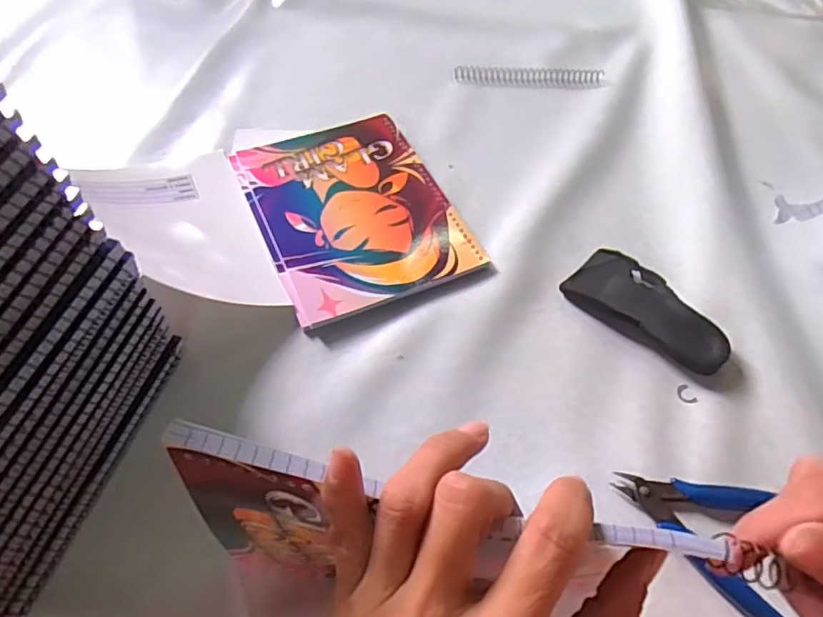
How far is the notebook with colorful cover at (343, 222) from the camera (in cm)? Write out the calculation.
Opposite edges: (323, 129), (394, 300)
Physical span ≈ 15.4 cm
Span in the image = sqrt((394 - 323)^2 + (300 - 129)^2) = 185 px
Focal length ≈ 540 px
Distance = focal length * physical span / span in the image = 540 * 15.4 / 185 = 45.0 cm
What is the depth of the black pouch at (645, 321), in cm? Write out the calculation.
Opposite edges: (579, 267), (729, 359)
Physical span ≈ 13.1 cm
Span in the image = sqrt((729 - 579)^2 + (359 - 267)^2) = 176 px
Distance = focal length * physical span / span in the image = 540 * 13.1 / 176 = 40.2 cm
